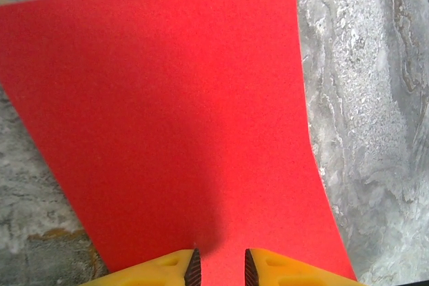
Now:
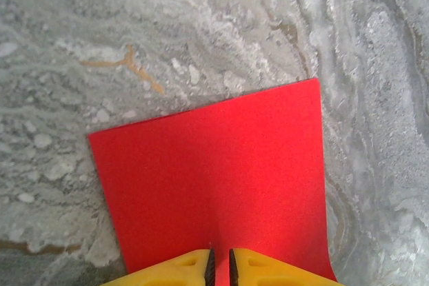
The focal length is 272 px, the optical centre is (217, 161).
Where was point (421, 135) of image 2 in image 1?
[396, 102]
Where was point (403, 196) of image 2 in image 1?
[374, 168]
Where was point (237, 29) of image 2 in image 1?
out of view
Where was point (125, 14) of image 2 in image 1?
out of view
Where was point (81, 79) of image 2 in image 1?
out of view
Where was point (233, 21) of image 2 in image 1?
out of view
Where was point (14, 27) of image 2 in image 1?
out of view
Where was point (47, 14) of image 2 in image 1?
out of view
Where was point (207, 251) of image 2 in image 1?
on the gripper
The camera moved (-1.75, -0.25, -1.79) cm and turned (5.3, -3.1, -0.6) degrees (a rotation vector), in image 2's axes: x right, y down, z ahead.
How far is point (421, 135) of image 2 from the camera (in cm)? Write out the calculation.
In image 1: (396, 102)
Lens distortion: small
Without the rotation = (396, 102) rotated by (-5.3, 3.1, 0.6) degrees = (415, 128)
Shift in y = 128 - 135 = -7 px, too small to triangulate
Depth by eye: about 19.1 cm
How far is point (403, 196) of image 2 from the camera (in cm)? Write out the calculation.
In image 1: (374, 168)
Lens distortion: small
Without the rotation = (374, 168) rotated by (-5.3, 3.1, 0.6) degrees = (395, 196)
Shift in x = 395 - 403 = -8 px, too small to triangulate
Depth by eye: about 18.8 cm
